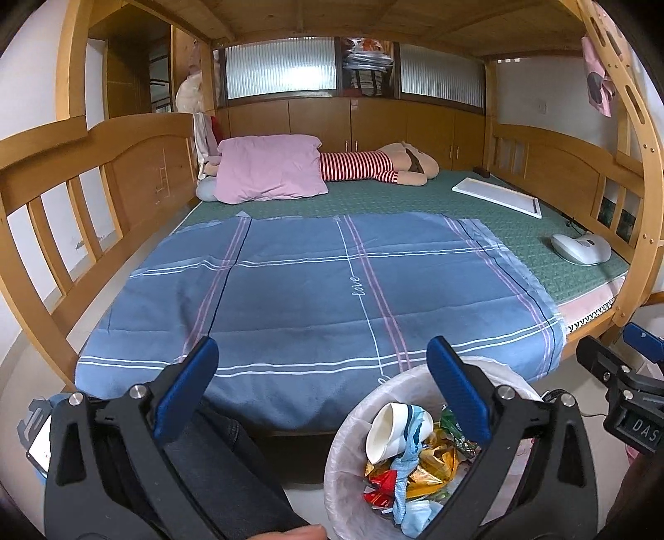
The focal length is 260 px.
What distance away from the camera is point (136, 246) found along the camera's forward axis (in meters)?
0.654

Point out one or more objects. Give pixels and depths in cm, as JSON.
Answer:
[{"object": "blue blanket", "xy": [311, 291], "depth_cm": 51.1}]

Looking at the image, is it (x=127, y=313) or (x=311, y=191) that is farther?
(x=311, y=191)

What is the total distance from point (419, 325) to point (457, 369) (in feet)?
1.178

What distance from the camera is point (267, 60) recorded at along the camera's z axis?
1205 mm

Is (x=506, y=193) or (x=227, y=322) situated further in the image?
(x=506, y=193)

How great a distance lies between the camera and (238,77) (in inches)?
48.99

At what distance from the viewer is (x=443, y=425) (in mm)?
255

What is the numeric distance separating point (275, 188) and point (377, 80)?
46.73 inches

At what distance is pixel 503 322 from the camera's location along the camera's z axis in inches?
15.61

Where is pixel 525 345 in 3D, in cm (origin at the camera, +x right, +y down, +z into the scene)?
(38.5, 14.7, 35.1)

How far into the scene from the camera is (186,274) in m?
0.563

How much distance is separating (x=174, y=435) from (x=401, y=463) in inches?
12.45

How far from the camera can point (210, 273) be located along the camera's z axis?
569 millimetres

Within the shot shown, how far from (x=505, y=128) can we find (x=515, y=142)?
152 mm

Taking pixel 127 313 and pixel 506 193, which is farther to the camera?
pixel 506 193

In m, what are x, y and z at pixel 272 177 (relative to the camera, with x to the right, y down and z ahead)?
(-0.207, -0.383, 1.024)

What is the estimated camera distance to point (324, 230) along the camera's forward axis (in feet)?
2.456
